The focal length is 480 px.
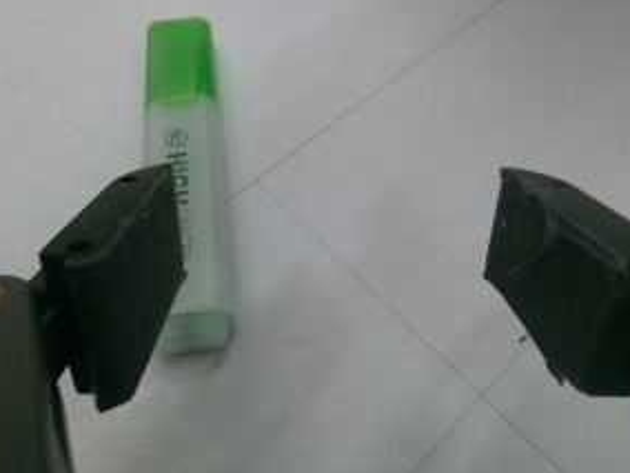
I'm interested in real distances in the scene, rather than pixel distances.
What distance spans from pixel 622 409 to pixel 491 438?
0.120 ft

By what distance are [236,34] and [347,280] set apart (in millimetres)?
111

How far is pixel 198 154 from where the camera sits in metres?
0.146

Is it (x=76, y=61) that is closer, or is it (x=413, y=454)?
(x=413, y=454)

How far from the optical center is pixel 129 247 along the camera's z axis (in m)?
0.083

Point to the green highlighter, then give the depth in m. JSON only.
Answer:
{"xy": [187, 178], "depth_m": 0.141}

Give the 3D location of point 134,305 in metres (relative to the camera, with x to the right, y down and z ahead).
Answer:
(-0.032, 0.012, 0.085)

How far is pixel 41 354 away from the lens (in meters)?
0.062

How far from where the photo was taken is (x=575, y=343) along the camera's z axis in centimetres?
8.4

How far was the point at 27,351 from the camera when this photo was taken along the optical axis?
6.1 centimetres

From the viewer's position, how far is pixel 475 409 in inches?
4.96

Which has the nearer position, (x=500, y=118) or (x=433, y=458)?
(x=433, y=458)

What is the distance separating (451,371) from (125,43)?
0.167 metres

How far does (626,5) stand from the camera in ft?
0.652

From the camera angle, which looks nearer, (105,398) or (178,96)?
(105,398)

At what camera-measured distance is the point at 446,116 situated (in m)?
0.171

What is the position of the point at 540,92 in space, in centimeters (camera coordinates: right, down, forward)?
(8.1, -5.2, 17.6)

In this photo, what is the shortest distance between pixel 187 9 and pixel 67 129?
0.233 ft
